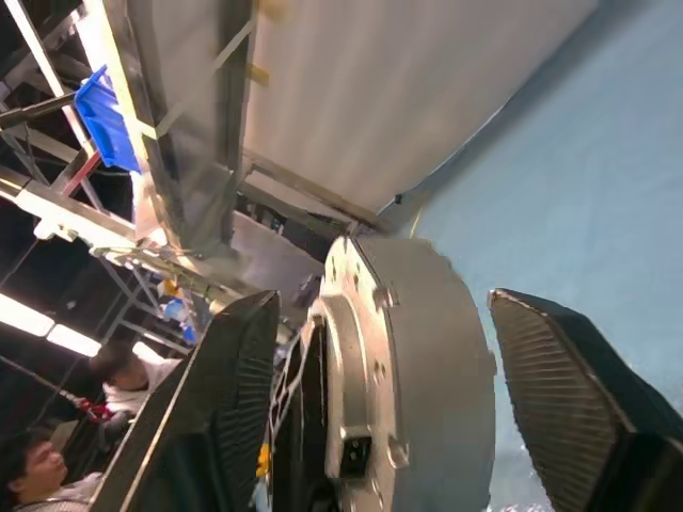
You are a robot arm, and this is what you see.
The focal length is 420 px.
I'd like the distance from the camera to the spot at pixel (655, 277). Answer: 250 mm.
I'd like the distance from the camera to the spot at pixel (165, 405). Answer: 64 mm.
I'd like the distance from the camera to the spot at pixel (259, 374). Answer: 82 mm.
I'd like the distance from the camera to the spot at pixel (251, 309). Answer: 86 mm.
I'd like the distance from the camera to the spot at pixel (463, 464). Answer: 78 mm.
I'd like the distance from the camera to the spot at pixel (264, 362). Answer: 86 mm.
